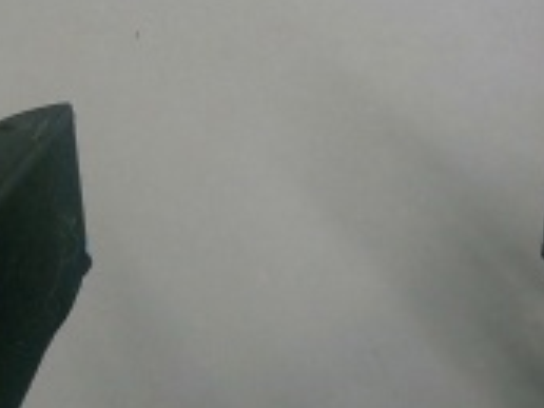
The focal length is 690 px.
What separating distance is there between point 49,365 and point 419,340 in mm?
86

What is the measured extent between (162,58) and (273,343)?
83 mm

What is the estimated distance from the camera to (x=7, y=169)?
0.083m

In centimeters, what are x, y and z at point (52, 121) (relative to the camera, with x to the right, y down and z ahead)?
(-3.1, -1.2, 9.5)

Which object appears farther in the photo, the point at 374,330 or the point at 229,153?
the point at 229,153

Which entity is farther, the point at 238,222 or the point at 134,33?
the point at 134,33

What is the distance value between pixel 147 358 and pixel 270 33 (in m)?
0.085

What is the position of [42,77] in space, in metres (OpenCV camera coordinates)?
(-0.066, -0.036, 0.195)

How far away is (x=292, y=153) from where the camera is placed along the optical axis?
16.1 cm

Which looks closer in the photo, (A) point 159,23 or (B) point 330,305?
(B) point 330,305

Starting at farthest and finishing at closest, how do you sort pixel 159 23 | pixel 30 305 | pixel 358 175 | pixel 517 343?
pixel 159 23, pixel 358 175, pixel 517 343, pixel 30 305

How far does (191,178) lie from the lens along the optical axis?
0.167 m

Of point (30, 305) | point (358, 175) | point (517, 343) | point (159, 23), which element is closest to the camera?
point (30, 305)

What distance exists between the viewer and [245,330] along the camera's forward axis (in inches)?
5.90

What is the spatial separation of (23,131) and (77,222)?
0.016 metres

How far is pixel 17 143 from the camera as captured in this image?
8.9cm

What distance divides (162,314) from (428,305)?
0.059m

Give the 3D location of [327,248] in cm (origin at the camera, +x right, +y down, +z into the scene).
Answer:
(1.2, 0.9, 15.0)

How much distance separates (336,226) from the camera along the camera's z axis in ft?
0.496

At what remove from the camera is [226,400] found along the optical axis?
14.6 cm

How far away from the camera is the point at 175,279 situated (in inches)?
6.28

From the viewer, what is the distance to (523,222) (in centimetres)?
13.8

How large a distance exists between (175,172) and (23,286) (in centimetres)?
8.9
